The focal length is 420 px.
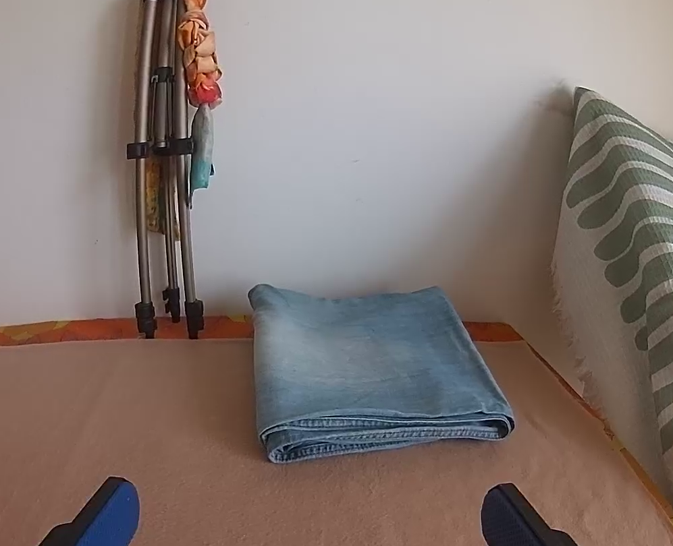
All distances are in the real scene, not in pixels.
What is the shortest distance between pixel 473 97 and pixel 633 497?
56.2cm

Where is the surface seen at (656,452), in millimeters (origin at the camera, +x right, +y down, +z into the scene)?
(394, 186, 354)

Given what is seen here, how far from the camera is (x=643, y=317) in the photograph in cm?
44.4

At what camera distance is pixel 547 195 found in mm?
635

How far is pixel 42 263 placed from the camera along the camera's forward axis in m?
0.524

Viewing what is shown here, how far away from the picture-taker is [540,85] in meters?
0.570

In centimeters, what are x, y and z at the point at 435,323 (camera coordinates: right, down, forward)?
(12.8, 6.3, 52.2)

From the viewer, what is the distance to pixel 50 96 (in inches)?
17.56

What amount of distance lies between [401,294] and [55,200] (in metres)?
0.519

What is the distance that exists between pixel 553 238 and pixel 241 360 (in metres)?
0.556

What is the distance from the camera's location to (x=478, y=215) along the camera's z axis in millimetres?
630

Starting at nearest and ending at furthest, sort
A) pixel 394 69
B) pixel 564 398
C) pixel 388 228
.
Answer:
pixel 564 398
pixel 394 69
pixel 388 228

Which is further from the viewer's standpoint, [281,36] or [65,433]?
[281,36]

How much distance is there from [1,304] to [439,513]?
706 mm

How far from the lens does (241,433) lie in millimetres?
364

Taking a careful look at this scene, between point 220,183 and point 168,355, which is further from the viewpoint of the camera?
point 220,183

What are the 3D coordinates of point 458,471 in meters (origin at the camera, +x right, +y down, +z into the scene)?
(0.116, 0.176, 0.336)

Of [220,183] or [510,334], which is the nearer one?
[220,183]

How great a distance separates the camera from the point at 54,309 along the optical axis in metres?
0.551

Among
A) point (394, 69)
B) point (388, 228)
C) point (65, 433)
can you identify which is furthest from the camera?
point (388, 228)

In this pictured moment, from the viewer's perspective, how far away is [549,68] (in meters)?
0.562

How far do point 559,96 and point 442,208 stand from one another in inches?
11.80

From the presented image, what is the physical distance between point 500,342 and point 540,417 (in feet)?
0.622
